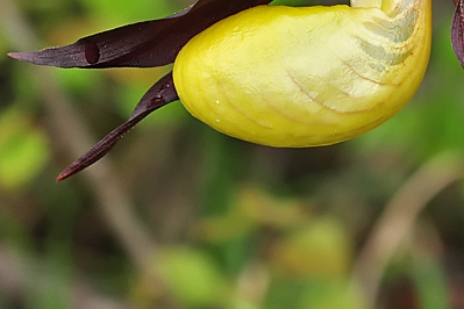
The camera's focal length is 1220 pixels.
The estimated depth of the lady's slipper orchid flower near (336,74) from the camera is 0.152 metres.
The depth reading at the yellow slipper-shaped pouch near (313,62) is 0.152 metres.
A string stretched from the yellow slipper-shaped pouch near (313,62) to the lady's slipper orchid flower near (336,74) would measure 0.003 metres.
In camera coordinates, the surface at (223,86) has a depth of 0.152 metres.
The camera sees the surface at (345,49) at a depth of 0.154 metres.
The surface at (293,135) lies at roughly 0.153 metres from the camera.
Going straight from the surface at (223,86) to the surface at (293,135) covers 0.011 metres.
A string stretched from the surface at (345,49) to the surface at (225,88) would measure 0.016 metres.
